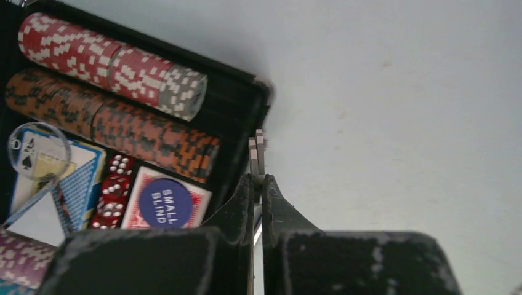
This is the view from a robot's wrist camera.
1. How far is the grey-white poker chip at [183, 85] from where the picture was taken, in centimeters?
The depth is 19.4 centimeters.
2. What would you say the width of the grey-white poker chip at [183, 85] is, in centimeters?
3.3 centimeters or so.
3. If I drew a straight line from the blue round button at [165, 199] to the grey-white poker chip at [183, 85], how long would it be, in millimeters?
98 millimeters
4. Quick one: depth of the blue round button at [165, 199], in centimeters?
Depth: 22.6 centimeters.
